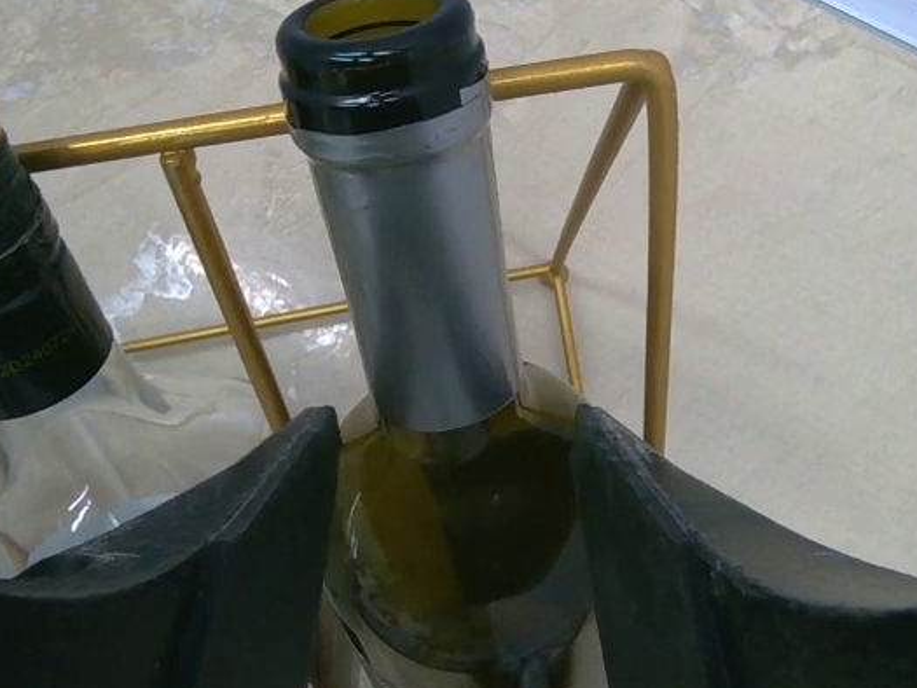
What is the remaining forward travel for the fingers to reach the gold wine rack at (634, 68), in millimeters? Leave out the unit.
39
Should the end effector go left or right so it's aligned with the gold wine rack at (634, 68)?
right
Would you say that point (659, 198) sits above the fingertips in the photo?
yes
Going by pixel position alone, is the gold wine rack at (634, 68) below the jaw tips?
no
